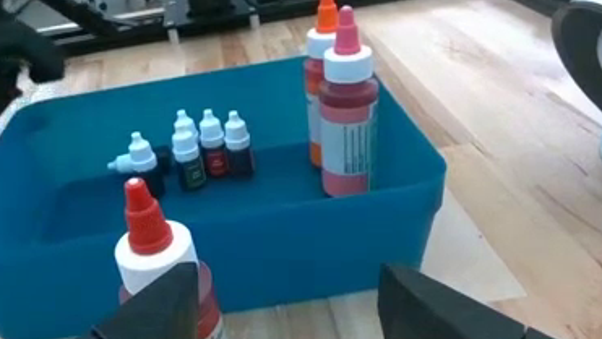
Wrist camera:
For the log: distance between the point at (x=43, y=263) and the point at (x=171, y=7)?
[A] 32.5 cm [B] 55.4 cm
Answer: B
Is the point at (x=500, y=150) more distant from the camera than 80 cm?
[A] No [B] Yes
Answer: A
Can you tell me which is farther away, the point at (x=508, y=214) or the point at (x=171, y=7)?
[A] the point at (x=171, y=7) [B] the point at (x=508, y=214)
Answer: A
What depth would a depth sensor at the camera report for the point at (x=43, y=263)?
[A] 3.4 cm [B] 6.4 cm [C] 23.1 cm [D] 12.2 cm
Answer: C
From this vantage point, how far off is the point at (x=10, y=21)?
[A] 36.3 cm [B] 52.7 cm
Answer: A
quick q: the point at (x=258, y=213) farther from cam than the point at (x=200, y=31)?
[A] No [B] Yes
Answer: A
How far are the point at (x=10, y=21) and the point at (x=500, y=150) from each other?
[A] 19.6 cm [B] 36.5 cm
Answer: B
